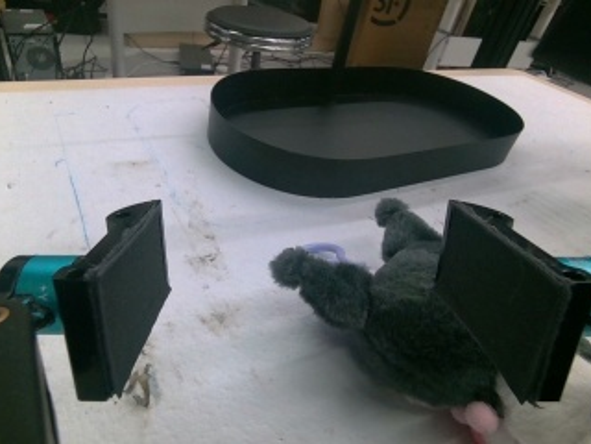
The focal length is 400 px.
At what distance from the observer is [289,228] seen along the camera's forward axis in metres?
0.239

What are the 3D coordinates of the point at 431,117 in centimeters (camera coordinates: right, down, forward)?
(13.9, -10.7, 42.2)

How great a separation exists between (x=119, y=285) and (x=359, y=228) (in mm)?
193

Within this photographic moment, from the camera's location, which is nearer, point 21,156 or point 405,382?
point 405,382

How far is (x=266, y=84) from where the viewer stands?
358 mm

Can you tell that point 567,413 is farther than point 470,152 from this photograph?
No

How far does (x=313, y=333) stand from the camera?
0.601 ft

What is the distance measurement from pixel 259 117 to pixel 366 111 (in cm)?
11.6

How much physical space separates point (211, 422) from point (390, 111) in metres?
0.348

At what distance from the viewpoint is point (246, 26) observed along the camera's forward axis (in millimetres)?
1054

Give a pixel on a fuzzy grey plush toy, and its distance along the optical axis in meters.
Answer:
[394, 313], 0.148 meters

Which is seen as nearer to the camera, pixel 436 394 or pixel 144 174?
pixel 436 394

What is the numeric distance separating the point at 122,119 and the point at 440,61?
211.2 cm

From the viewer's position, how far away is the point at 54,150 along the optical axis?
0.256 metres

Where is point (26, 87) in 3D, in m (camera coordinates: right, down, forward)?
(-0.226, -0.112, 0.319)

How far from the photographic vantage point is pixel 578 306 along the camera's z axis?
70 millimetres

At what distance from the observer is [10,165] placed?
23.5 cm

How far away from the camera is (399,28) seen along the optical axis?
2328 millimetres
